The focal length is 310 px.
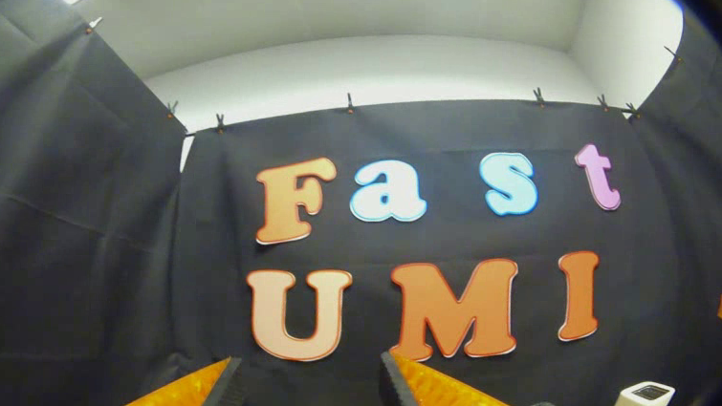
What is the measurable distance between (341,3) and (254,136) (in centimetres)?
120.0

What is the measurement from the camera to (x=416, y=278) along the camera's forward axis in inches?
28.39

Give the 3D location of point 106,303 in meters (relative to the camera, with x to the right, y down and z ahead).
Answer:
(-0.624, 0.285, 0.530)

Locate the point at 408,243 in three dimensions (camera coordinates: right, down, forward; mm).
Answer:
(124, 114, 770)

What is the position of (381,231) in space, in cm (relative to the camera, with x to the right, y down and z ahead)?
(5.4, 8.4, 79.4)

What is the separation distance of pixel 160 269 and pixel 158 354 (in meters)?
0.313

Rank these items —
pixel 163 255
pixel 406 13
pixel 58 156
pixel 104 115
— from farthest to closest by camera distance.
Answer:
1. pixel 406 13
2. pixel 163 255
3. pixel 104 115
4. pixel 58 156

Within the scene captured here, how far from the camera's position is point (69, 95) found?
44.8 cm

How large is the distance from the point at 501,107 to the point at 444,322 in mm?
779

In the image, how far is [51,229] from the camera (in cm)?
40.2

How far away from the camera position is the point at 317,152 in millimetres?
918

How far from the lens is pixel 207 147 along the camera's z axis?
0.954 m

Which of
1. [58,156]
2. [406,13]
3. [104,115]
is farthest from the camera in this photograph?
[406,13]

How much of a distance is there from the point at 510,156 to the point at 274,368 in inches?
36.99

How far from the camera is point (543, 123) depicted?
0.864m

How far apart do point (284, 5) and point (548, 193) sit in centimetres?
169.5

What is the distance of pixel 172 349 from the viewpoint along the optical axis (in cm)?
72.7

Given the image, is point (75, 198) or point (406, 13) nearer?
point (75, 198)

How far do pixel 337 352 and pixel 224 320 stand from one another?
0.351m

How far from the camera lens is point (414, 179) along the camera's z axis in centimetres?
84.1

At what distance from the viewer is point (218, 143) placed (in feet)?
3.153
